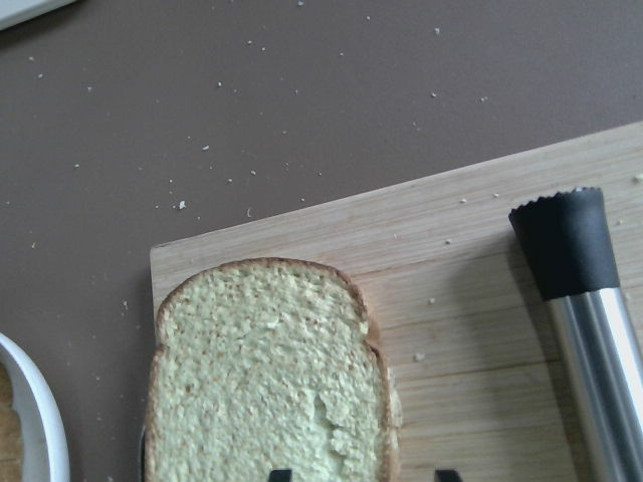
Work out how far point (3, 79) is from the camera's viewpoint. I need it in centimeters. roughly 34.1 centimeters
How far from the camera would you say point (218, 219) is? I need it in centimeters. roughly 25.4 centimeters
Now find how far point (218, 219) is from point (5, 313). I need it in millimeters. roughly 161 millimeters
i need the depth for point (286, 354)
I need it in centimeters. roughly 18.0 centimeters
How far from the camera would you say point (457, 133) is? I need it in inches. roughly 8.7 inches
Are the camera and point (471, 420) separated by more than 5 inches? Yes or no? yes
